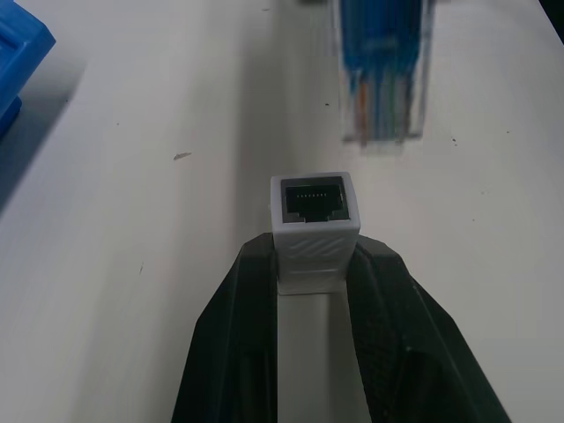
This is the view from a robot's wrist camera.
Prompt: What's the camera depth reading for the spot at (50,106)? Give it in inches. Number only.
Response: 5.9

Prompt: What distance separates the white coupler at pixel (315,227) from the camera? Give it in inches. Number only.
Response: 3.1

Prompt: How far does the camera sit from the spot at (127,219)? Give it in inches. Number only.
Response: 4.8

Prompt: Depth of the spot at (181,110) from the viewer? Give it in inches. Number only.
Response: 5.8

Prompt: How far away from the viewer does the spot at (286,118) sit? Give it in inches. Number only.
Response: 5.6

Prompt: The spot at (258,182) vs the spot at (297,52): is the first one farther from the camera? Reply YES or NO.
Response: NO.

